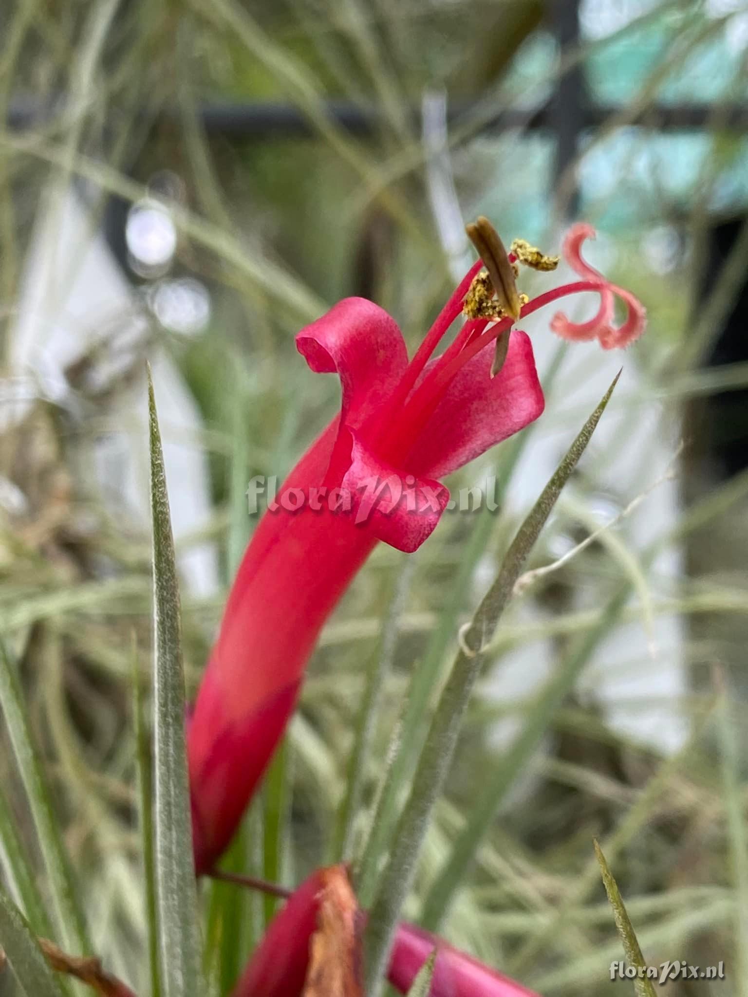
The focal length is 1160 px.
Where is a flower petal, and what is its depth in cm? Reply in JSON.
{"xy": [480, 409], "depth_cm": 7.7}
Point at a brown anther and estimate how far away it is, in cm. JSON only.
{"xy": [495, 264], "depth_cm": 7.2}
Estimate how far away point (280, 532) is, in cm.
8.1
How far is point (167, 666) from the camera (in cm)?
7.0
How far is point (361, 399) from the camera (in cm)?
7.5
